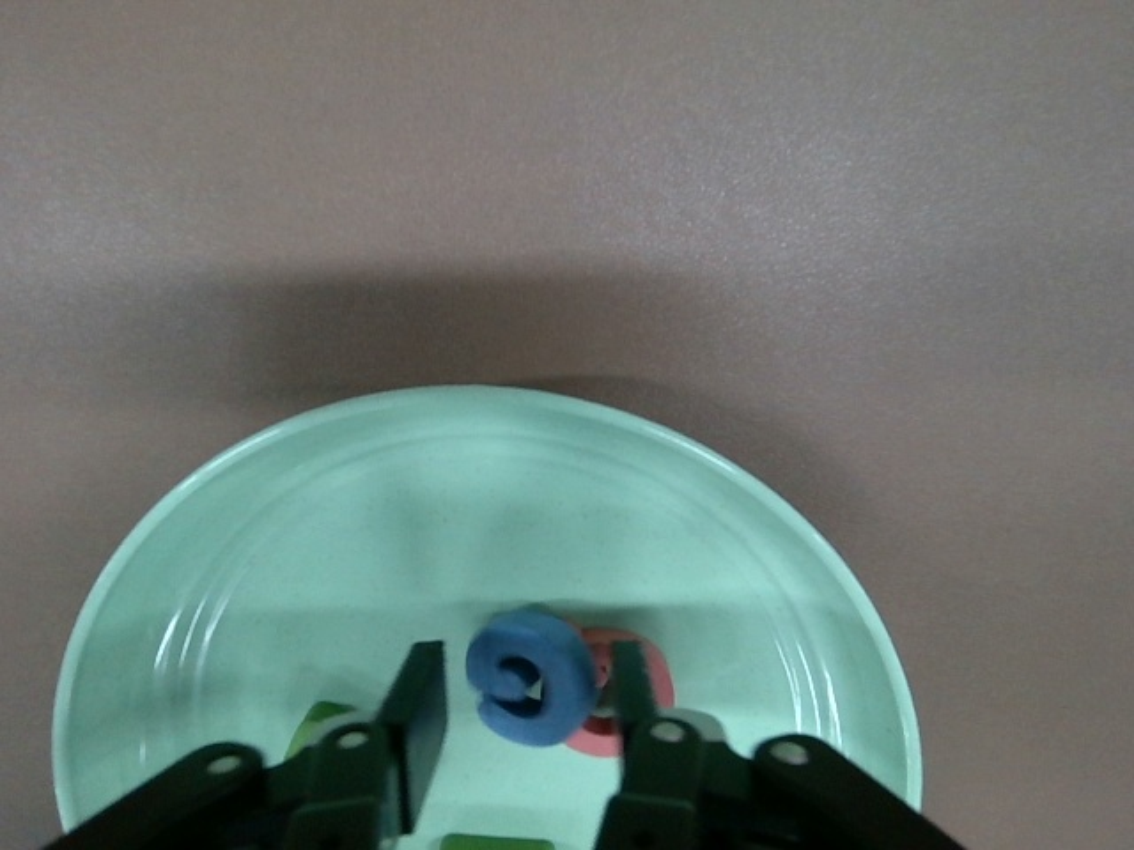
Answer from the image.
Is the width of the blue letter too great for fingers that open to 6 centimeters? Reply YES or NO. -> NO
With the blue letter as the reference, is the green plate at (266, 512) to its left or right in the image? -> left
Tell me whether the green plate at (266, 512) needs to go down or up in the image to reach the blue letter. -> down
